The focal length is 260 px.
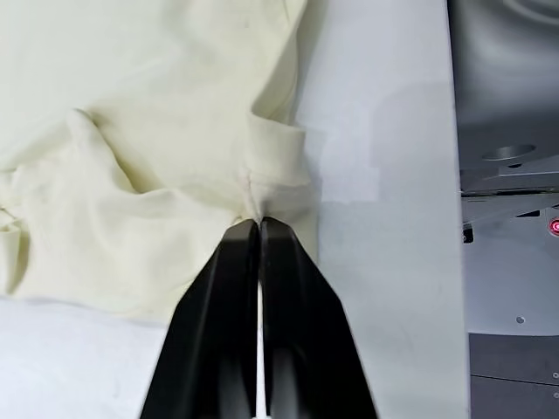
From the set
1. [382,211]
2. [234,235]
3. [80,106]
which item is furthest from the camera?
[80,106]

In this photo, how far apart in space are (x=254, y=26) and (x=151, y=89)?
0.064 metres

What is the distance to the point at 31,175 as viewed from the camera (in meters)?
0.165

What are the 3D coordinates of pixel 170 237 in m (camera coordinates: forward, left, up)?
(0.121, 0.049, -0.007)

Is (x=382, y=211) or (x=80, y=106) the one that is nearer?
(x=382, y=211)

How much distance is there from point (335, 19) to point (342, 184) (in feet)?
0.266

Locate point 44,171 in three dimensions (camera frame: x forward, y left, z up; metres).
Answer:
(0.163, 0.145, 0.031)

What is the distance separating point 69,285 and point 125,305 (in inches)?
1.60

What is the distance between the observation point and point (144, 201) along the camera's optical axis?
127mm

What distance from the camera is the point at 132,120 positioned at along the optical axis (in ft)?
0.484

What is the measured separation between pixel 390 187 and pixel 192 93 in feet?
0.357

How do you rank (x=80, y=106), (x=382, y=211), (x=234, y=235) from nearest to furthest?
(x=234, y=235)
(x=382, y=211)
(x=80, y=106)

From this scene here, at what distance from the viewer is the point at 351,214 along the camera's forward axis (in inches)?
4.46

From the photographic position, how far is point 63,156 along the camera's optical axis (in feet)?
0.523

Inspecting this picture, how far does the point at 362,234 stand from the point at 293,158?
4.3 centimetres

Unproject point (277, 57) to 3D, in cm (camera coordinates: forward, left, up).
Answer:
(12.1, 0.1, 7.5)

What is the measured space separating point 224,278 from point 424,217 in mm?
86

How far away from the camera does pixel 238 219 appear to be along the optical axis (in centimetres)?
11.1

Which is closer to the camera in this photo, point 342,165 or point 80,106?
point 342,165

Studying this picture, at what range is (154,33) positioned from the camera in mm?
154

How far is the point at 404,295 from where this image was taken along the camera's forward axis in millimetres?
105

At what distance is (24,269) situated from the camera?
0.524 ft

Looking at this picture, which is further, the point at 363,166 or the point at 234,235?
the point at 363,166
